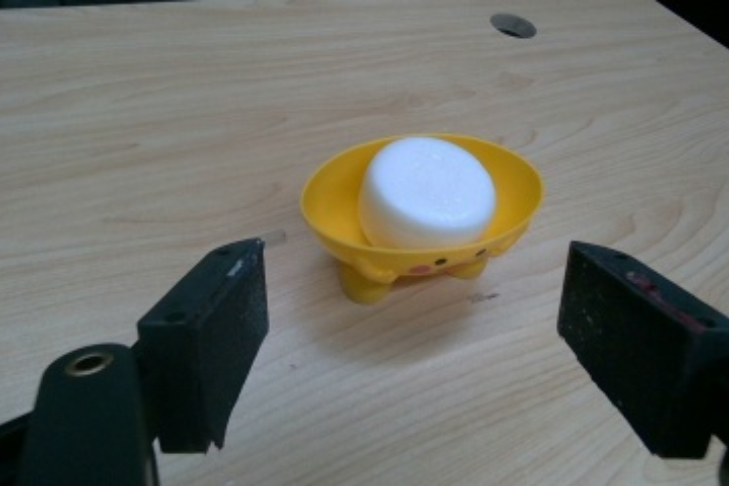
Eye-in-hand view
(1) So if the yellow bowl located at column 371, row 266 were to go to where the white ball located at column 428, row 191 is, what's that move in the camera's left/right, up/down and forward/back? (Unit: centimetres) Round it.
Solution: Right by 3 cm; up by 3 cm; forward by 0 cm
(2) Is the width of the white ball located at column 428, row 191 greater than 10 cm?
Solution: No
